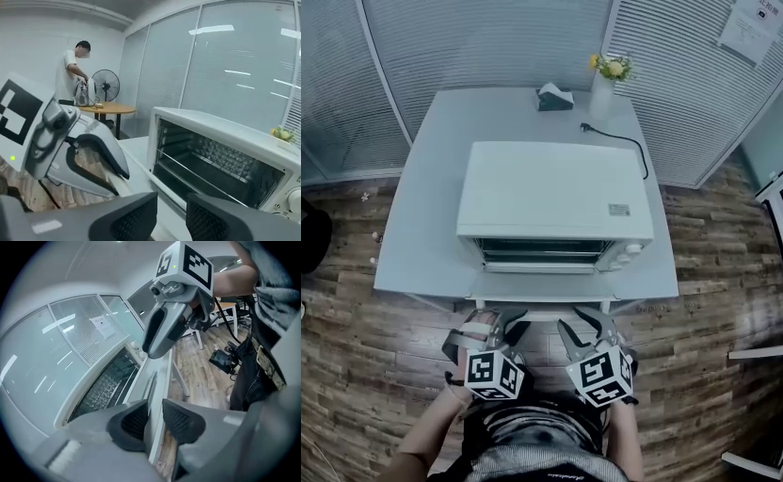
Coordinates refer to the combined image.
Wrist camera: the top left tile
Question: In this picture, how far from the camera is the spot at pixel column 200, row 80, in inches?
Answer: Somewhere near 46.3in.

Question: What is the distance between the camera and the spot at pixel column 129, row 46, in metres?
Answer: Depth: 2.572m.

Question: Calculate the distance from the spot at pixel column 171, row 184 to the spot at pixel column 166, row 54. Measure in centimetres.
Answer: Estimated: 176.4cm.

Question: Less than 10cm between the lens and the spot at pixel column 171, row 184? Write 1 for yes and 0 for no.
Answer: 0

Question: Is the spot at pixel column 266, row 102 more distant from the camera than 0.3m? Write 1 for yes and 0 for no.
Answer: 1

